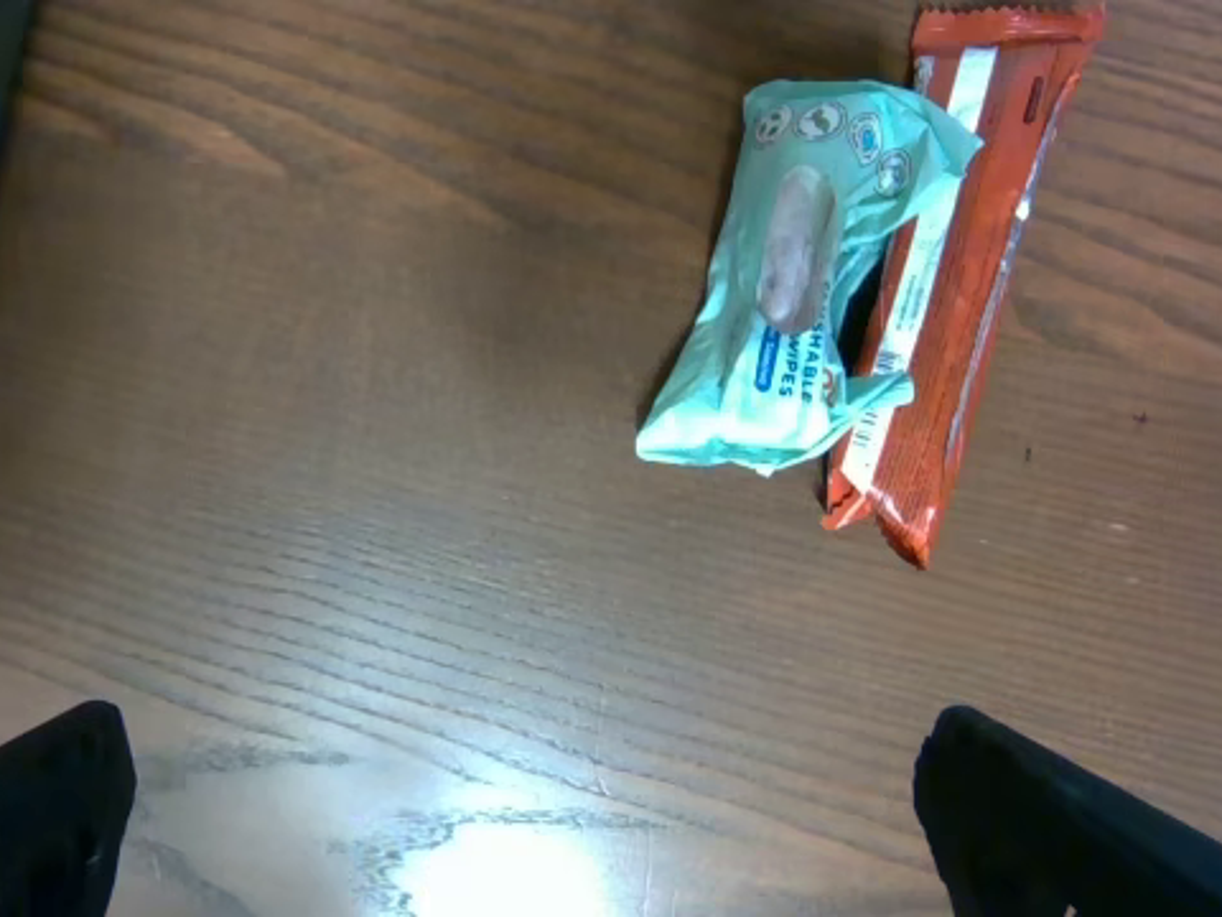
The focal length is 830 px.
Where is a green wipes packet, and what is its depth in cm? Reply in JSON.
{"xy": [854, 154], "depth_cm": 22.3}
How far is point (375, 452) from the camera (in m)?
0.270
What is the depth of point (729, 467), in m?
0.270
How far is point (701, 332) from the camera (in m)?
0.253
